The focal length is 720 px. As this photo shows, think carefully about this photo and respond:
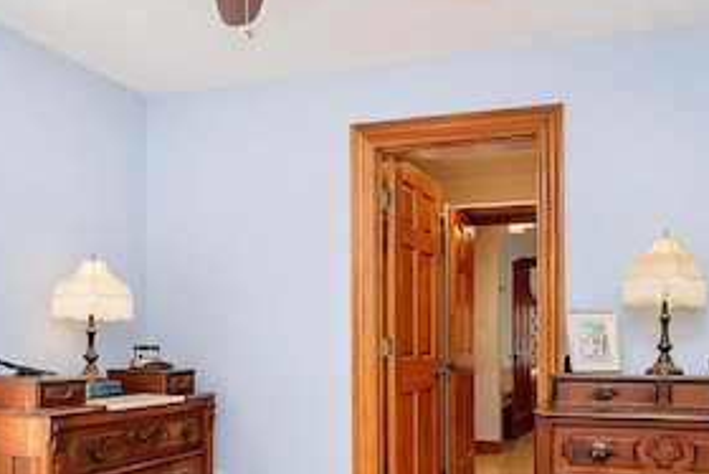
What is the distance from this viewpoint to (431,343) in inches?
174

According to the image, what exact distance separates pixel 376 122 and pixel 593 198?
1152 mm

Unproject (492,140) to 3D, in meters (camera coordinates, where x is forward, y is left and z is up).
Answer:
(3.60, -0.69, 0.45)

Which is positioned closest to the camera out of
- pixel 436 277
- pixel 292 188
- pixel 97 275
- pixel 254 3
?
pixel 254 3

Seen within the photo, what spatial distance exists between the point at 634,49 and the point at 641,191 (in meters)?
0.64

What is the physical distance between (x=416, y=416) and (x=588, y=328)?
1334 mm

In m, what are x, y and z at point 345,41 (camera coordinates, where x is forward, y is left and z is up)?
(3.47, 0.02, 0.86)

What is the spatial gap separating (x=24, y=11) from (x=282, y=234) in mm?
1464

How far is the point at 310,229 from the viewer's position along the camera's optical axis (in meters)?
3.83

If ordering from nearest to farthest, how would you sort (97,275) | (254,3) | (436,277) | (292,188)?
(254,3), (97,275), (292,188), (436,277)

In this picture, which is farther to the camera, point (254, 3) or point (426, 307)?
point (426, 307)

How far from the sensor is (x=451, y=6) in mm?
3086

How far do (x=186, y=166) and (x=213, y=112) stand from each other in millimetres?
326

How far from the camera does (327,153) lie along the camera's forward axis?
384cm

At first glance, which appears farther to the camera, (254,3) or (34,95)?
(34,95)

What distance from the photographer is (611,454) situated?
2.64 metres

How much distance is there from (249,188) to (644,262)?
208 cm

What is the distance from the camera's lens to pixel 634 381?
2746 mm

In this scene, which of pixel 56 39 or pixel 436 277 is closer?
pixel 56 39

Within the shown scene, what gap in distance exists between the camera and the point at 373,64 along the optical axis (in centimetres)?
377

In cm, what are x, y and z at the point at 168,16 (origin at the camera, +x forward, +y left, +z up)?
(326, 76, 88)

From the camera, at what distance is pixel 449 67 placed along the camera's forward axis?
12.0ft

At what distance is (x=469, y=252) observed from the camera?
576 centimetres
